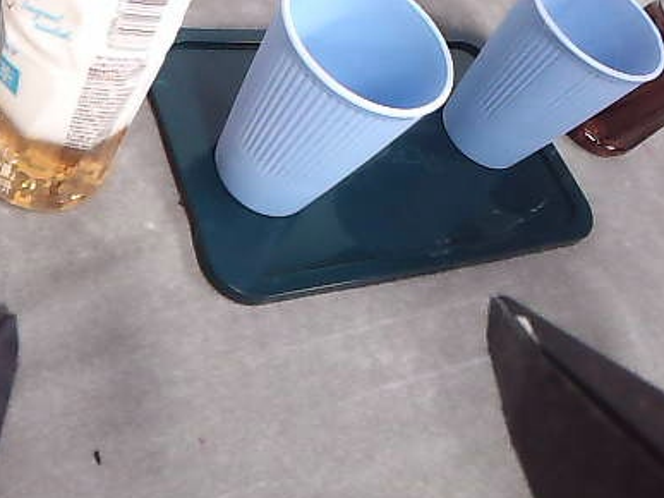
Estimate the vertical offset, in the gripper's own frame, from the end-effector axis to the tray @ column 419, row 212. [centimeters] down: 12.8 centimeters
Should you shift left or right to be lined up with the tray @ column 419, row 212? right
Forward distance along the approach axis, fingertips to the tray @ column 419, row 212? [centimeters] around 30.3 centimeters
